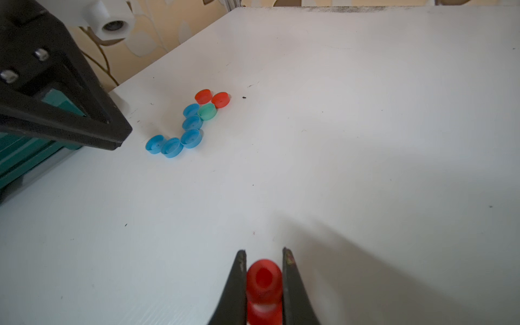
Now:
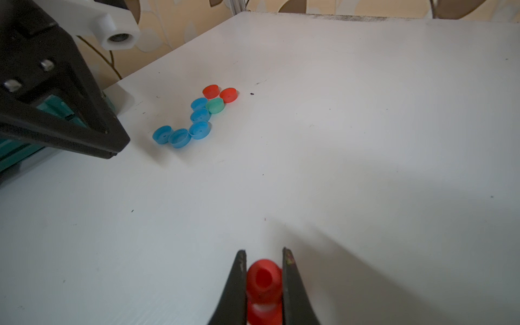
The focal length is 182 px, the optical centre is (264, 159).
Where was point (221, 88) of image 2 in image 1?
[213, 93]
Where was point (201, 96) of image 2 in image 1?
[194, 102]
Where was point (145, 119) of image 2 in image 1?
[139, 128]
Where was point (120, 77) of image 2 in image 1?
[117, 83]
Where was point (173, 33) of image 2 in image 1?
[167, 35]
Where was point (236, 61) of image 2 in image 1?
[229, 61]
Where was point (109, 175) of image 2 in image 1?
[104, 188]
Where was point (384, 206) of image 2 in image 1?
[377, 217]
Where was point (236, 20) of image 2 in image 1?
[231, 18]
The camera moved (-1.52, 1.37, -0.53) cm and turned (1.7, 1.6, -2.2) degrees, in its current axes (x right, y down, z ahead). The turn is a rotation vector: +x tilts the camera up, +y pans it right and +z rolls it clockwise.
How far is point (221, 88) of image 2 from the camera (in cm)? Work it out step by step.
Match in image 1: (213, 93)
Lens distortion: small
Without the rotation = (213, 93) rotated by (-1.7, -1.6, 2.2) degrees = (211, 97)
Shift in x = 211 - 221 = -10 px
Pixels from centre = 211 - 264 = -53 px
Depth = (focal length · move right - pixels from centre · move ahead) / shift = (182 · (-1.52) - (-53) · (-0.53)) / (-10) = (-276.64 - 28.09) / (-10) = -304.73 / (-10) = 30.5 cm
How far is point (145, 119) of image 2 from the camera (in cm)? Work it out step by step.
Match in image 1: (139, 128)
Lens distortion: small
Without the rotation = (139, 128) rotated by (-1.7, -1.6, 2.2) degrees = (133, 128)
Shift in x = 133 - 145 = -12 px
Pixels from centre = 133 - 264 = -131 px
Depth = (focal length · move right - pixels from centre · move ahead) / shift = (182 · (-1.52) - (-131) · (-0.53)) / (-12) = (-276.64 - 69.43) / (-12) = -346.07 / (-12) = 28.8 cm
